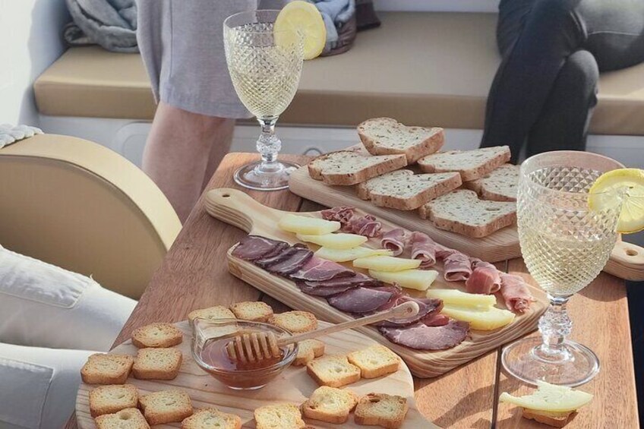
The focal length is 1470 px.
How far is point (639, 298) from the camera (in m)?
1.801
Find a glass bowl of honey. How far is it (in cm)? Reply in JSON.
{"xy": [232, 368], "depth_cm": 111.9}
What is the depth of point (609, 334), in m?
1.230
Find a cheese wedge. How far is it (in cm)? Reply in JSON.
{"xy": [550, 399], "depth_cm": 111.7}
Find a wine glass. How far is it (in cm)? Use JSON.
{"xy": [560, 257], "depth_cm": 114.8}
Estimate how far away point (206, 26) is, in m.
1.788
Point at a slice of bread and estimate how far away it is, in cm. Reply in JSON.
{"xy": [407, 188], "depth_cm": 144.6}
